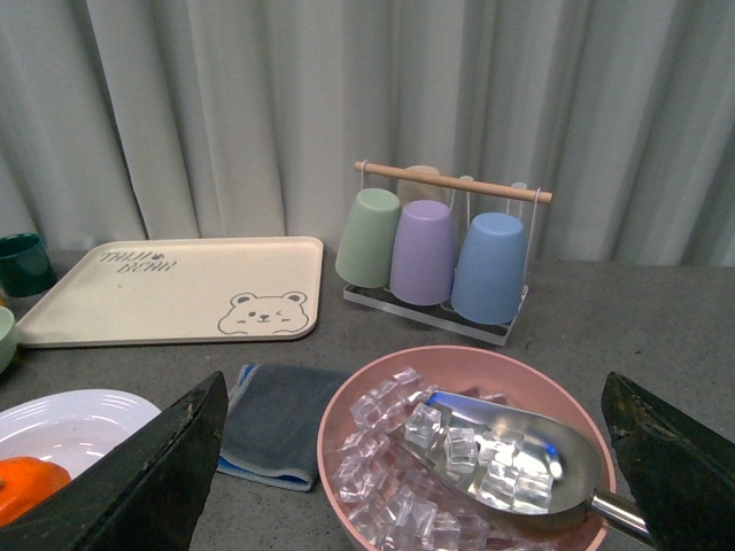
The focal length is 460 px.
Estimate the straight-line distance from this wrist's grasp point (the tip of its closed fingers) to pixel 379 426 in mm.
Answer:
280

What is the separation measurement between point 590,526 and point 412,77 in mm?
587

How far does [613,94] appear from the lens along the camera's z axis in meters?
0.638

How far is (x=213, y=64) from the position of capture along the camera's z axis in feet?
2.003

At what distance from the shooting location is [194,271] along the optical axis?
0.707 meters

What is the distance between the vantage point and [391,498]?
1.061ft

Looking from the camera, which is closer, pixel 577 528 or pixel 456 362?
pixel 577 528

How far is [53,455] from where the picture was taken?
414 millimetres

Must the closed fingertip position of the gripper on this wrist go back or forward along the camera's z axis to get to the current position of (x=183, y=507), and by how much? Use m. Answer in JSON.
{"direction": "back", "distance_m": 0.019}

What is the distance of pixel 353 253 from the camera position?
56.6 cm

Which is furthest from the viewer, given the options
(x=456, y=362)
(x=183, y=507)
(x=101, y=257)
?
(x=101, y=257)

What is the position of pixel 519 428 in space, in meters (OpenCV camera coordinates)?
(0.111, 0.109, 0.335)

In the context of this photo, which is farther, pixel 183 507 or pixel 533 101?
pixel 533 101

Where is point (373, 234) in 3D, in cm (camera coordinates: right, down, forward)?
(0.7, -5.5, 54.1)

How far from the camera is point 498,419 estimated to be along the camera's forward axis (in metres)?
0.347

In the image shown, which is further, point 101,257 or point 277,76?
point 101,257

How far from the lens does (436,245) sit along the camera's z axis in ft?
1.668

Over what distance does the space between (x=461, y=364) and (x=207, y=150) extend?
1.715 feet

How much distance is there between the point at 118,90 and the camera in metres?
0.618

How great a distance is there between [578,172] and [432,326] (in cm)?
36.1

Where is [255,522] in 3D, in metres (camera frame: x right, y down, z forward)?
(-0.092, 0.197, 0.370)

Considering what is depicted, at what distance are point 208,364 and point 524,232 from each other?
1.260ft

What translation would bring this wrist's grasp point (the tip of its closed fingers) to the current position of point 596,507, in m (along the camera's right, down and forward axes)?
(0.122, 0.107, 0.158)

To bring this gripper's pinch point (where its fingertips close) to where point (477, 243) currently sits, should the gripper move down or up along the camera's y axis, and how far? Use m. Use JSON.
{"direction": "up", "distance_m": 0.062}

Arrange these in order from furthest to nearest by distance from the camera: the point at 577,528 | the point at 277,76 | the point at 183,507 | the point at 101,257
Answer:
the point at 101,257
the point at 277,76
the point at 577,528
the point at 183,507

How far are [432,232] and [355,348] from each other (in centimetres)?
17.0

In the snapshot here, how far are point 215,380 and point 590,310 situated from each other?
0.633 metres
